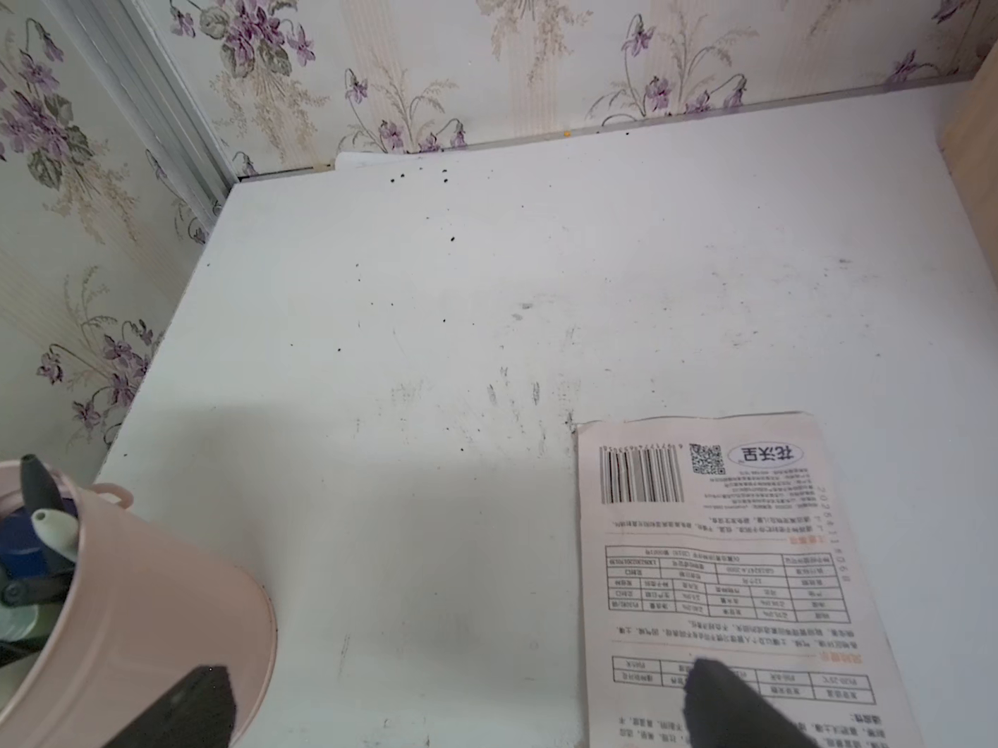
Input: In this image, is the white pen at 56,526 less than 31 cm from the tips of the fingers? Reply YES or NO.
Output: YES.
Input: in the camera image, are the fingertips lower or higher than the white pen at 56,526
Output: Lower.
